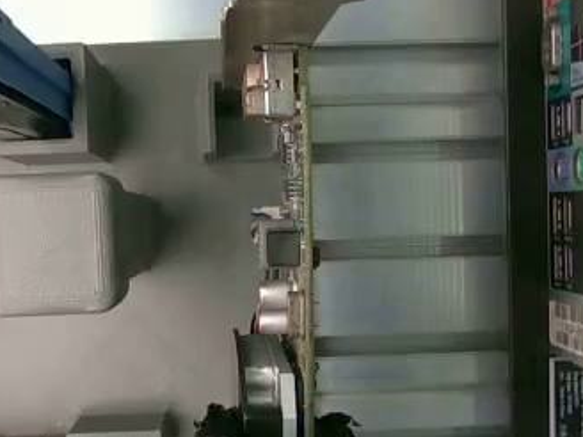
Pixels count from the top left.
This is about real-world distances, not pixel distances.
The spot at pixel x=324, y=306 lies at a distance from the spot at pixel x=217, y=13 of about 12.7cm.
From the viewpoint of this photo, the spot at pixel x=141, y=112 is 27.8cm away.
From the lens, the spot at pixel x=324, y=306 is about 28.9cm away.
